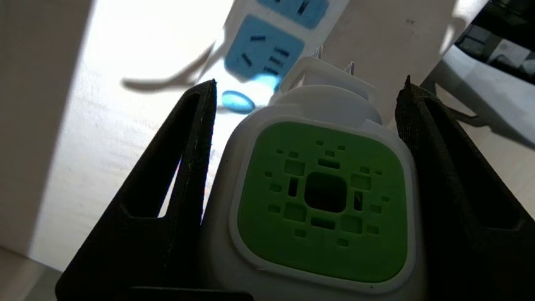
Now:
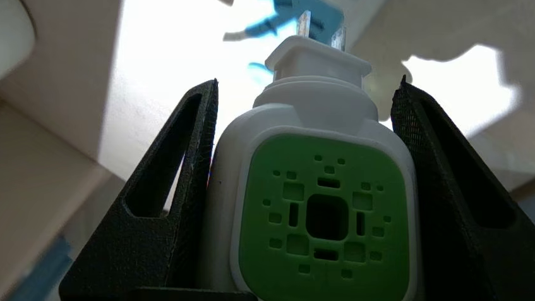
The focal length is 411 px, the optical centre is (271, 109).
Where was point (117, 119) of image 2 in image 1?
[59, 193]
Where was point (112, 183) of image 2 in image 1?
[51, 276]
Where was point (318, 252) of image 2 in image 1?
on the gripper
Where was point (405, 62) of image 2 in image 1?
hidden
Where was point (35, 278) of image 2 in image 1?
out of view
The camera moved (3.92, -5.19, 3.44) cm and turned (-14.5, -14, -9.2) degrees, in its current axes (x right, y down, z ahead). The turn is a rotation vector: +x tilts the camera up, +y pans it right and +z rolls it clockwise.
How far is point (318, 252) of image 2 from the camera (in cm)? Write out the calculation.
Match in image 1: it moves with the camera, so can't triangulate
Estimated depth ~ 7.7 cm
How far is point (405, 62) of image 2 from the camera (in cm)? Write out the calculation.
Match in image 1: hidden, so can't triangulate
Estimated depth ~ 19.7 cm
